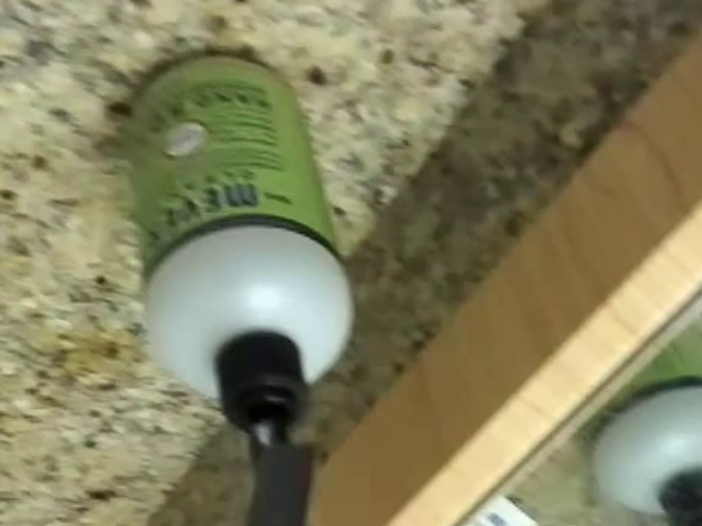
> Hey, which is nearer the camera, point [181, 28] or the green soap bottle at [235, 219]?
The green soap bottle at [235, 219].
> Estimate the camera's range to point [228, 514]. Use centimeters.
Roughly 57 cm from the viewpoint.
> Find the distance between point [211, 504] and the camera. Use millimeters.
Roughly 581 mm from the viewpoint.
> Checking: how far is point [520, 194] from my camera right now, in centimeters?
I'd say 41 cm.
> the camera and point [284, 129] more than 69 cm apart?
no
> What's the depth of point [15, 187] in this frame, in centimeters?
Approximately 46 cm.
